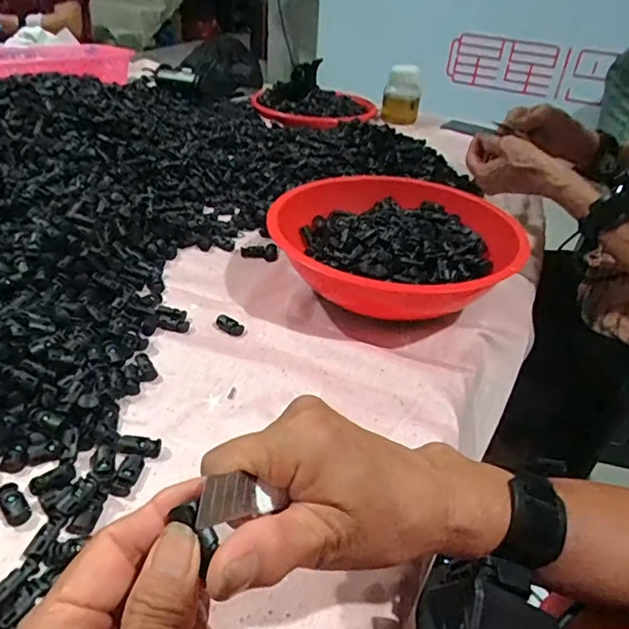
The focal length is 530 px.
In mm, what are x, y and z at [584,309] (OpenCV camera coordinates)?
(362, -7, 715)

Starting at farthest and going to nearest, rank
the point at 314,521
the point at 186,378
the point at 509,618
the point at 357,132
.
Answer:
the point at 357,132, the point at 186,378, the point at 509,618, the point at 314,521

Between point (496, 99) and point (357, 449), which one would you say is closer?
point (357, 449)

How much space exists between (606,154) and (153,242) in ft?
1.953

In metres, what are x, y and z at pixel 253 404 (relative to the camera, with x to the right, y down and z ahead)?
(-0.048, 0.070, 0.418)

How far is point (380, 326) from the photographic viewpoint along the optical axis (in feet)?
1.607

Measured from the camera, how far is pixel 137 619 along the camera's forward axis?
17.1 centimetres

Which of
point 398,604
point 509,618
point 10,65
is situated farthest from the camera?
point 10,65

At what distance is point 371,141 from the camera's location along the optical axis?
2.461 feet

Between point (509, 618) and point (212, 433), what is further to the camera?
point (212, 433)

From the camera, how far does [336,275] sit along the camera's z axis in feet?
1.449

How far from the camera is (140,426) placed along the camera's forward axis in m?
0.389

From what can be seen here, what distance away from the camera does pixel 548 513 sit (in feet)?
0.879

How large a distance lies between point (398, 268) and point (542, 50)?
5.069 ft

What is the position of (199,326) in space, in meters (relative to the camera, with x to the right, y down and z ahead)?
(-0.105, 0.011, 0.489)

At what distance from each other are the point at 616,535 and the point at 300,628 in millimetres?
175

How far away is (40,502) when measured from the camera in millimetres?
328

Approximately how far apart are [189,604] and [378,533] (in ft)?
0.276

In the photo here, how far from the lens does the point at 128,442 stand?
1.214ft

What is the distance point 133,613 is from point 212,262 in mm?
441

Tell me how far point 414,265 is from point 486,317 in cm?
9.0

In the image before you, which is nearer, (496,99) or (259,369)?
(259,369)

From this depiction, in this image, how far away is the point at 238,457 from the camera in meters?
0.225
